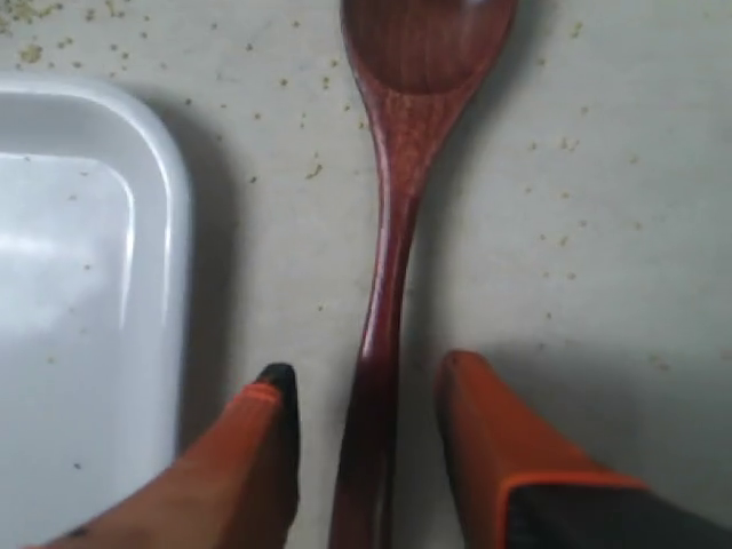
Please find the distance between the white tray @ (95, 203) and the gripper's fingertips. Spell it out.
three inches
